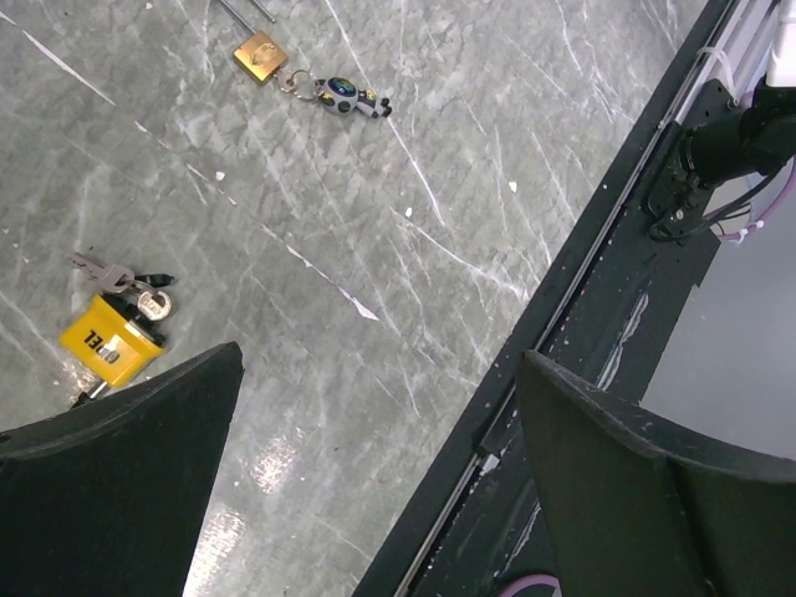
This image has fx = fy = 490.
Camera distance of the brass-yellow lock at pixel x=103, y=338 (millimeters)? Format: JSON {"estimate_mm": 276}
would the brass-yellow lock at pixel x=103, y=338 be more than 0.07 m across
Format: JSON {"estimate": false}
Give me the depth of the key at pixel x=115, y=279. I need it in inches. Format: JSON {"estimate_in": 11}
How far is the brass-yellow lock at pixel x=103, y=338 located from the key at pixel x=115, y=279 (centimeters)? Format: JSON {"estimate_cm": 4}
